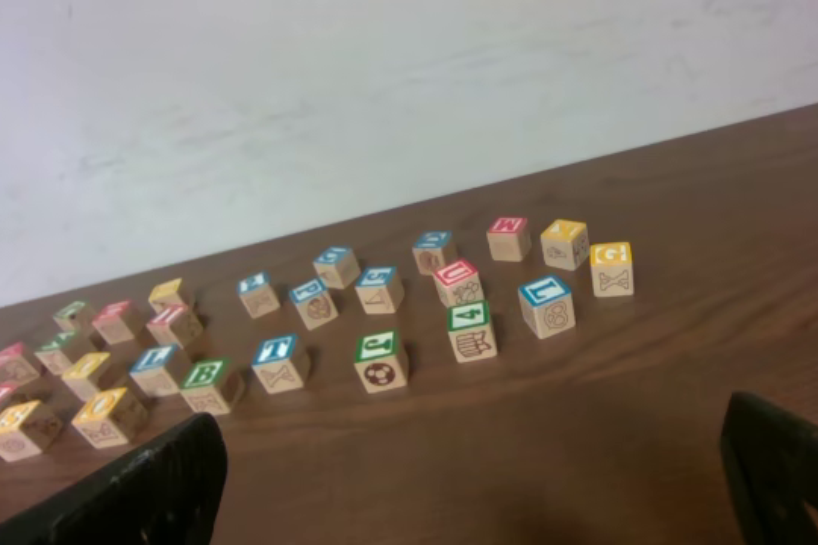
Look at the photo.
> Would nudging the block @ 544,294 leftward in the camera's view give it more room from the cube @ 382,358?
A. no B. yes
A.
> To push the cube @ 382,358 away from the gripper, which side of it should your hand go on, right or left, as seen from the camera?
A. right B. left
A.
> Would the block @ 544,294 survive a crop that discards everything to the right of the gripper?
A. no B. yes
A.
